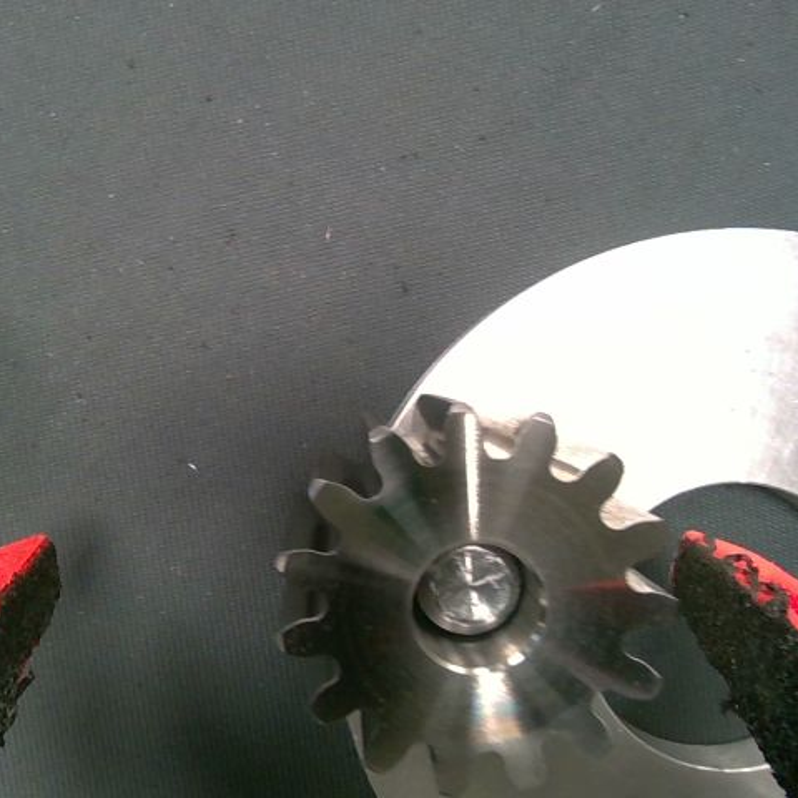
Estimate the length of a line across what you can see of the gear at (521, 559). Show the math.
Physical size ~ 4.8 cm
Opposite edges: (338, 718), (621, 474)
Apparent size = sqrt((621 - 338)**2 + (718 - 474)**2) = 374 px
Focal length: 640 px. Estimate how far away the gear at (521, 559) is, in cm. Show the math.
Depth = focal length * physical size / apparent size = 640 * 4.8 / 374 = 8.2 cm
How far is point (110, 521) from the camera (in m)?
0.12
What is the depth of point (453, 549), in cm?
8.1
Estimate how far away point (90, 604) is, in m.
0.12
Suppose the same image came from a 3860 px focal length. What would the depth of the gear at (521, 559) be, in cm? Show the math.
Depth = focal length * physical size / apparent size = 3860 * 4.8 / 374 = 49.5 cm
